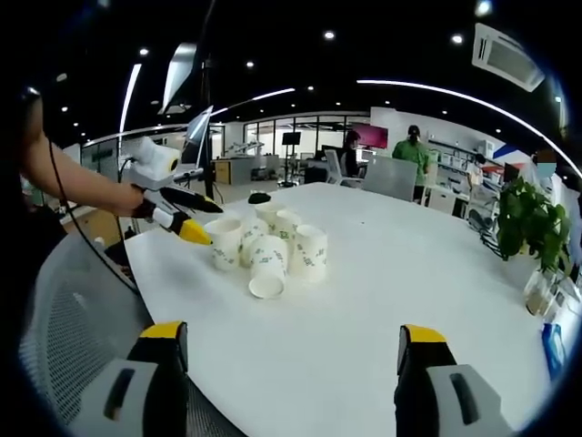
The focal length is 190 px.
As seen in the photo, which lies farther from the camera: pixel column 366, row 372 or pixel column 248, row 177? Answer in JSON.
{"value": "pixel column 248, row 177"}
distance from camera to pixel column 258, row 211, in m? Answer in JSON.
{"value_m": 0.427}
Find the difference in distance from the camera, pixel column 363, row 258 versus pixel column 316, row 375. [m] Answer in JSON.
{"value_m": 0.236}
